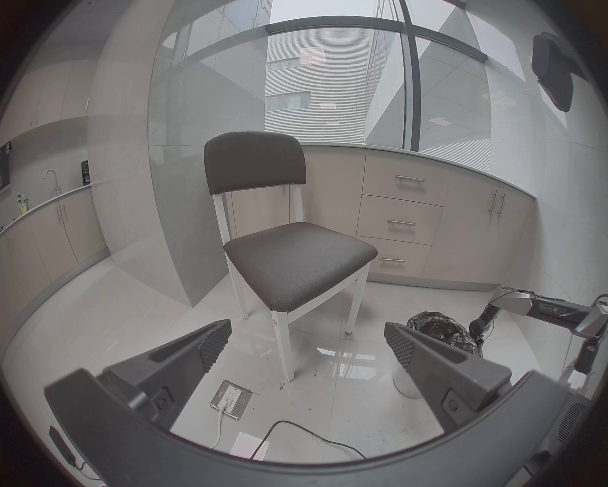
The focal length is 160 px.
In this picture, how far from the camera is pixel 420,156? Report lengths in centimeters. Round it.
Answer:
61
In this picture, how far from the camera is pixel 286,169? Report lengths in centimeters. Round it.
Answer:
60
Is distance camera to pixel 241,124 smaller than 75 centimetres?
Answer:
Nope
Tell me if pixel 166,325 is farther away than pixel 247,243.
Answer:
Yep
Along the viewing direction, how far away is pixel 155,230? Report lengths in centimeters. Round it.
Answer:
57
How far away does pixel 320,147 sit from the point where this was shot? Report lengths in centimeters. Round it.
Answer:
72
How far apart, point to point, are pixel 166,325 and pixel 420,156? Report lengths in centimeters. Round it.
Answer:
150
